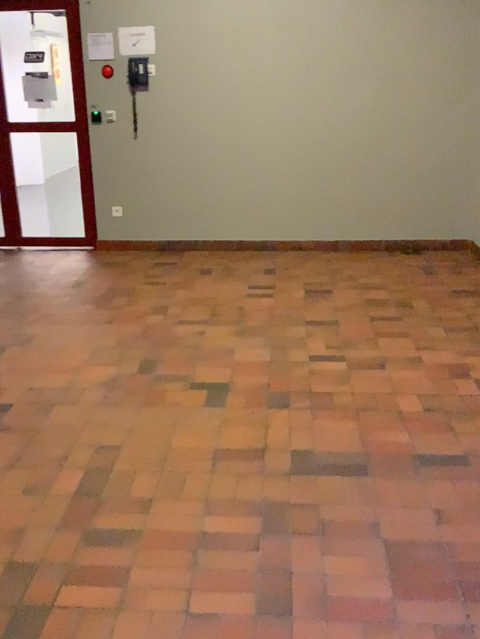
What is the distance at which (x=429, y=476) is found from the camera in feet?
9.71

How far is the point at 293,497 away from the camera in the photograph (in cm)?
282

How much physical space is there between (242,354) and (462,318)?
4.83ft

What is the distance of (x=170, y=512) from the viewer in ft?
8.95

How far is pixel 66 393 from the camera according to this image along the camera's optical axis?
373cm

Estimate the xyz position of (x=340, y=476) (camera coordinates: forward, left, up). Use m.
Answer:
(2.97, -0.39, -0.61)

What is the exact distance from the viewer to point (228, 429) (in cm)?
335

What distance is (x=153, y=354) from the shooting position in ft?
13.9

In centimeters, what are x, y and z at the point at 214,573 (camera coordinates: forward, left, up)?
(239, 8, -80)

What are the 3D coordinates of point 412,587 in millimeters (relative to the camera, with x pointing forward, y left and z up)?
(2327, -522, -815)

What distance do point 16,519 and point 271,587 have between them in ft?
3.16

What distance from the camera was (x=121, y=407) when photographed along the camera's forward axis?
3563mm

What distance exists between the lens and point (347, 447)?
319 centimetres

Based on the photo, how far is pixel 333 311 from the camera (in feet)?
16.2
